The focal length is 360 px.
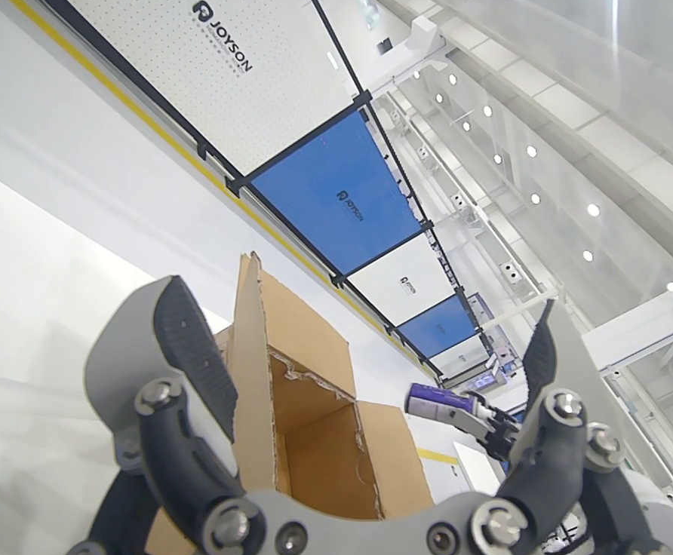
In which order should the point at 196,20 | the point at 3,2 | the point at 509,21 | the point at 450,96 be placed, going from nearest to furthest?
the point at 3,2, the point at 196,20, the point at 509,21, the point at 450,96

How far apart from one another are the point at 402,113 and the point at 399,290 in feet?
25.78

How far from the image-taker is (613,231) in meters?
7.20

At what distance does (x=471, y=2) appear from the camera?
886.6 centimetres

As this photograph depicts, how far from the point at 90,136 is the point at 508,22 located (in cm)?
1014.1

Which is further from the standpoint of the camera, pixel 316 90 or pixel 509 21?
pixel 509 21

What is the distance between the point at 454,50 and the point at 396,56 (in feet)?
5.39

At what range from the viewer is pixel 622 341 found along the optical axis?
19.439ft

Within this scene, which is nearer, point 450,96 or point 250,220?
point 250,220

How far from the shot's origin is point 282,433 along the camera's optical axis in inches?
26.35

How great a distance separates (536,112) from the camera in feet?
26.56

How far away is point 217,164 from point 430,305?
2800 mm

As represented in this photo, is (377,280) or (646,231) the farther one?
(646,231)

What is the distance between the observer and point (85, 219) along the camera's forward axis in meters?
1.34

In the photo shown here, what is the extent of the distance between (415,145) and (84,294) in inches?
406.08

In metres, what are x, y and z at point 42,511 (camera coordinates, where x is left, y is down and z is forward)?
(0.264, 0.209, 0.320)

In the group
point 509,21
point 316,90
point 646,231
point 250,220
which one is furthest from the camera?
point 509,21

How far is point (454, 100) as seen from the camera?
986.1 cm

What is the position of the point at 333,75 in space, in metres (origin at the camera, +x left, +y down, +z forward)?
(0.023, -1.239, 2.218)

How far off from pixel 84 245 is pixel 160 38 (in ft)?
6.38

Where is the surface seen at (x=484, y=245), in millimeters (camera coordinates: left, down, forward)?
(-3722, -812, 8781)

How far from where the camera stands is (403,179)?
9.490 feet

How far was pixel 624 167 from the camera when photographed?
636.8 cm
